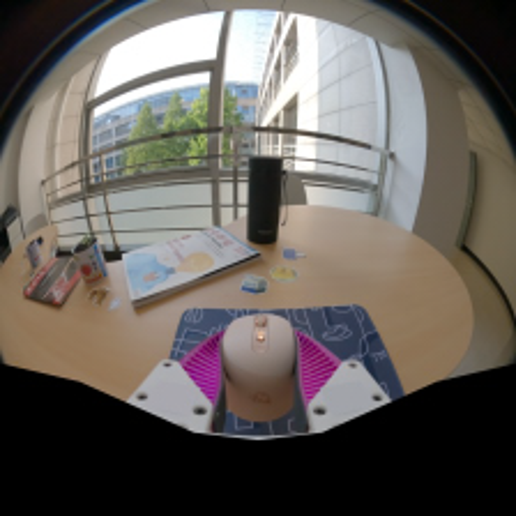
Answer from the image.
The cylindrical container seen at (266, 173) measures 2.8 inches across.
